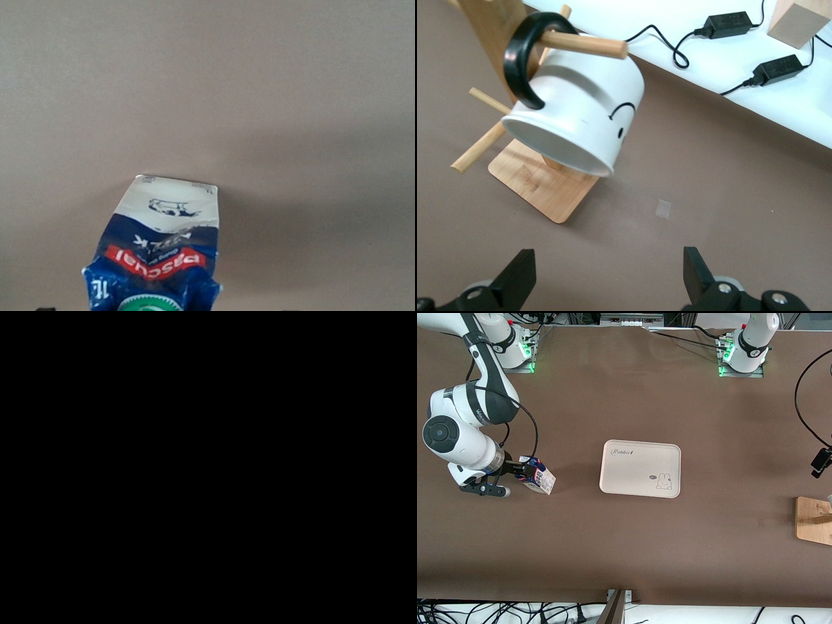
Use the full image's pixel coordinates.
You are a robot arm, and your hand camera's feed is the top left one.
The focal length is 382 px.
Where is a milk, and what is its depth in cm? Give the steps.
Pixel: (152, 278)
Opposite edges: (87, 293), (211, 306)
Size in the image = sqrt((211 - 87)^2 + (306 - 293)^2) = 125 px
True size ≈ 5.6 cm
Distance = focal length * true size / size in the image = 382 * 5.6 / 125 = 17.1 cm
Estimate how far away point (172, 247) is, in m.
0.206
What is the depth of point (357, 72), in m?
0.323
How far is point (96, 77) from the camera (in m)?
0.328
